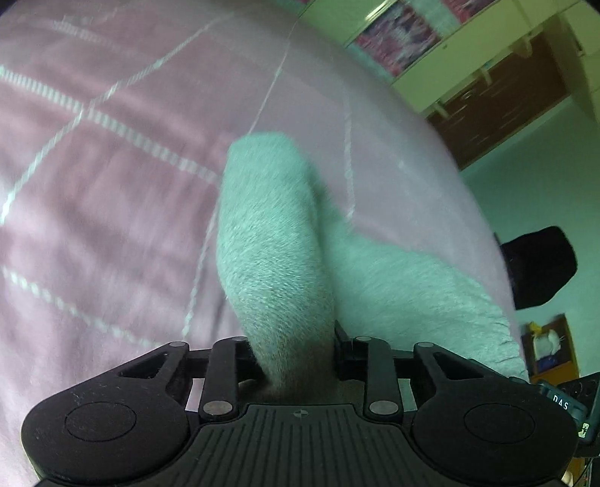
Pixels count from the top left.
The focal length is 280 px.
(1) Under 39 cm from the camera, the surface at <157, 129>? Return a boolean.
Solution: true
(2) What distance is there between the pink bed cover at <111, 209> and the surface at <157, 129> (cm)?
Solution: ~10 cm
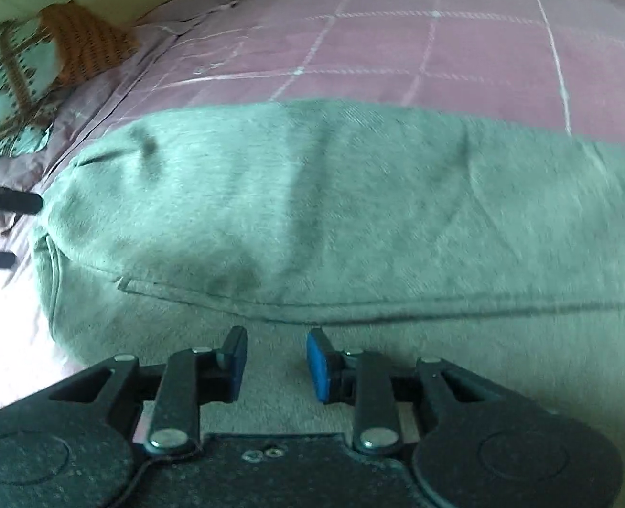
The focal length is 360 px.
(3) Under 20 cm from the camera, the patterned teal-and-orange pillow at <17, 76>? Return a boolean.
Solution: false
(4) What distance is there between the patterned teal-and-orange pillow at <17, 76> and the surface at <413, 56> (cm)?
Solution: ~74 cm
